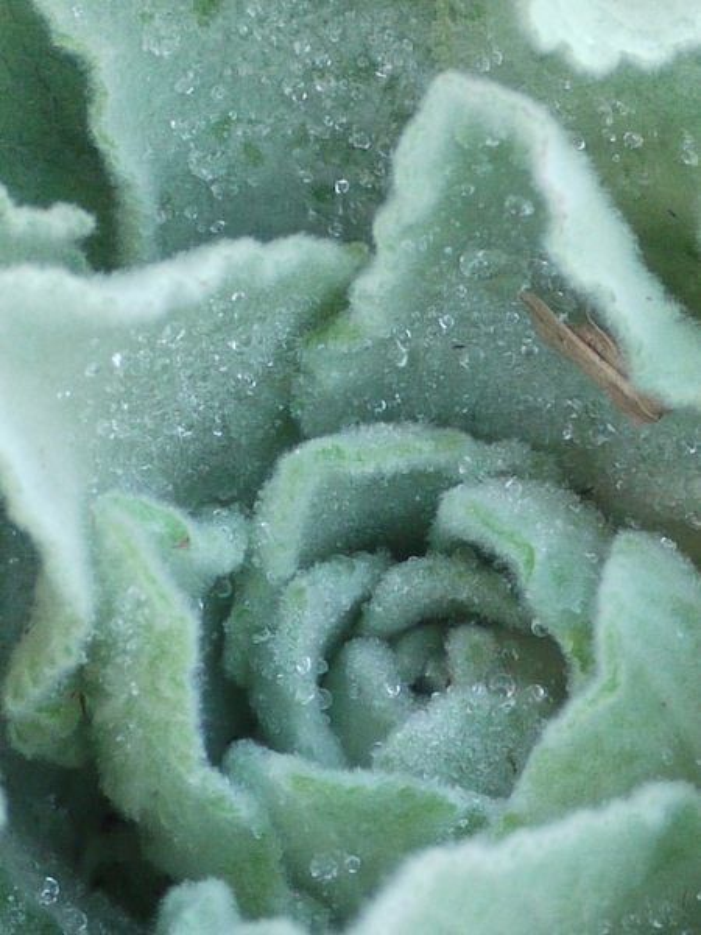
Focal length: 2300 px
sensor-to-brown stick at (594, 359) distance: 15.6 centimeters
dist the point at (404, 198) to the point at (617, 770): 3.9 centimeters
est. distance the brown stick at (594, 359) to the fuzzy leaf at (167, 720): 3.9 centimeters
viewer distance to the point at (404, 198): 14.8 centimeters
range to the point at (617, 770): 14.2 centimeters
